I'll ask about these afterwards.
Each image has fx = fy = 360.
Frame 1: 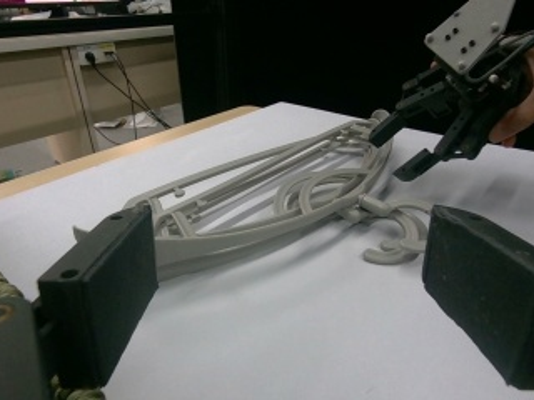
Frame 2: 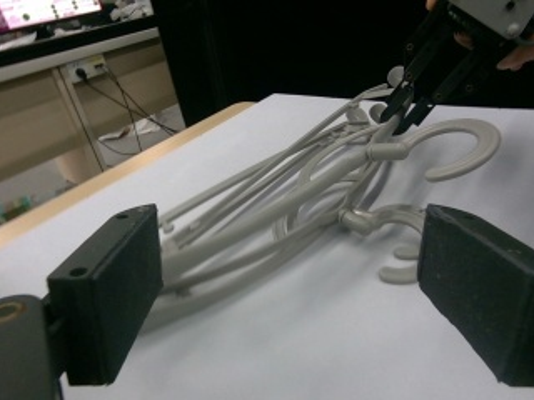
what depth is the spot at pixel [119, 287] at Seen from the camera, the spot at pixel [119, 287] lies at a depth of 7.4 cm.
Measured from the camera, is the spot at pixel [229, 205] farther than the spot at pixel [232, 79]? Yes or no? no
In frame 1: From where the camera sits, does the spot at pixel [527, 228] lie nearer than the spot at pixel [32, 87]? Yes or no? yes
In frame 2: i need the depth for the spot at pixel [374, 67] The depth of the spot at pixel [374, 67] is 102.6 cm.
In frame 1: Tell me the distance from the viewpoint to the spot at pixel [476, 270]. The estimated depth of the spot at pixel [476, 270] from the camera is 8.1 cm.
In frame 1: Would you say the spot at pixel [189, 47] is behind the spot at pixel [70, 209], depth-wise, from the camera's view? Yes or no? yes
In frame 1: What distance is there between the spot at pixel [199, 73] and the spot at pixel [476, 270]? The distance separating the spot at pixel [199, 73] and the spot at pixel [476, 270] is roughly 157.5 cm.
